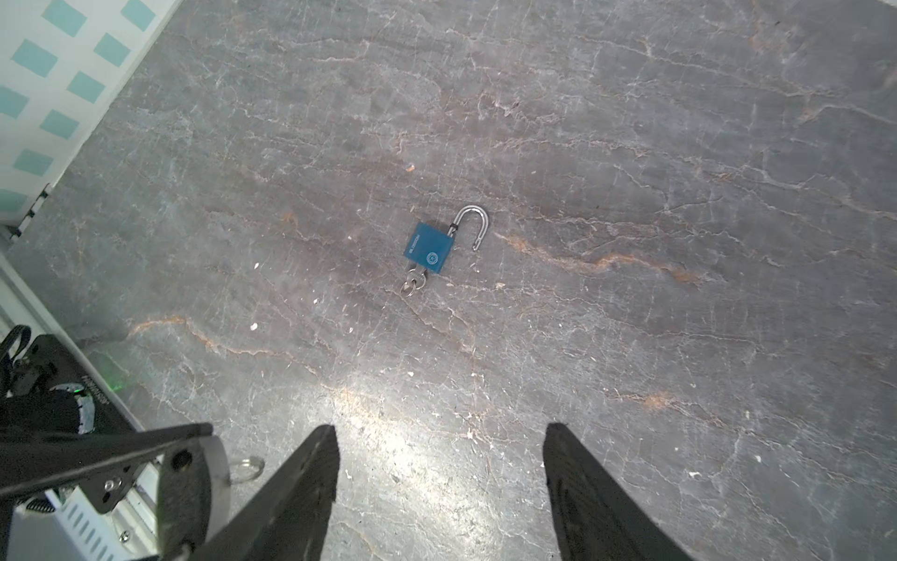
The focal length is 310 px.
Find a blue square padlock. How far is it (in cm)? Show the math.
Pixel: (428, 248)
Endpoints: (410, 239), (447, 256)
Size in pixels = √((447 − 410)² + (256 − 239)²) = 41 px
True size ≈ 3.8 cm
Distance = focal length × true size ÷ size in pixels = 310 × 3.8 ÷ 41 = 28.7 cm
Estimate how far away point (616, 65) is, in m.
0.30
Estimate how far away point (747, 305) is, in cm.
25.4
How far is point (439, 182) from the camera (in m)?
0.31
